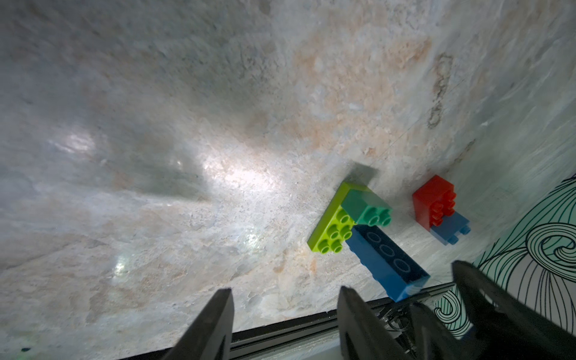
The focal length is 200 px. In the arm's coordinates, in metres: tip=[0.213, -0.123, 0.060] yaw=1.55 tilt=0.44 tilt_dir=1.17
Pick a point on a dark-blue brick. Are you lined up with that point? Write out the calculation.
Dark-blue brick: at (386, 265)
Spot straight below the gripper: (252, 215)
Offset right in the picture ≈ 0.091 m
Offset up in the picture ≈ -0.044 m
Picture right, in the arm's axes = (cos(yaw), sin(yaw)) = (cos(1.55), sin(1.55)) = (0.021, 1.000)
Picture up, in the arm's axes = (-sin(yaw), cos(yaw)) = (-1.000, 0.021)
Move = offset right · picture right + offset up · picture up = 0.091 · (0.021, 1.000) + (-0.044) · (-1.000, 0.021) = (0.046, 0.090) m
New position = tip + move = (0.213, -0.123) + (0.046, 0.090) = (0.259, -0.033) m
Length of the move = √(0.046² + 0.090²) = 0.101 m
Lined up (within 0.02 m)? 0.101 ≥ 0.02, so no
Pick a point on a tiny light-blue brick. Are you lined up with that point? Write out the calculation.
Tiny light-blue brick: at (448, 231)
Spot straight below the gripper: (252, 215)
Offset right in the picture ≈ 0.201 m
Offset up in the picture ≈ -0.070 m
Picture right, in the arm's axes = (cos(yaw), sin(yaw)) = (cos(1.55), sin(1.55)) = (0.021, 1.000)
Picture up, in the arm's axes = (-sin(yaw), cos(yaw)) = (-1.000, 0.021)
Move = offset right · picture right + offset up · picture up = 0.201 · (0.021, 1.000) + (-0.070) · (-1.000, 0.021) = (0.074, 0.200) m
New position = tip + move = (0.213, -0.123) + (0.074, 0.200) = (0.287, 0.077) m
Length of the move = √(0.074² + 0.200²) = 0.213 m
Lined up (within 0.02 m)? 0.213 ≥ 0.02, so no
